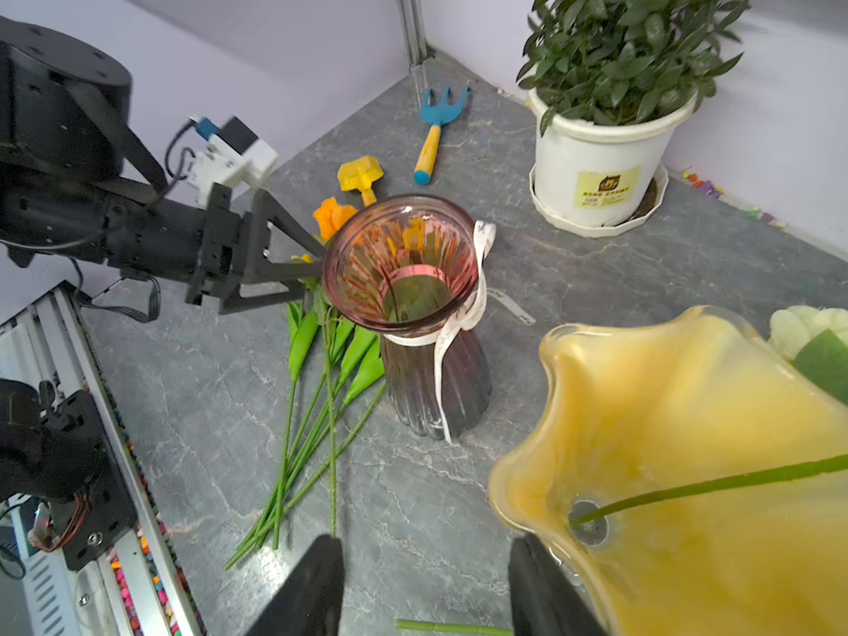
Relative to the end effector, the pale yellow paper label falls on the right.
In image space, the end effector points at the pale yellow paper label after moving up.
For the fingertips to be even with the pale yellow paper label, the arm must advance thirty-nine centimetres.
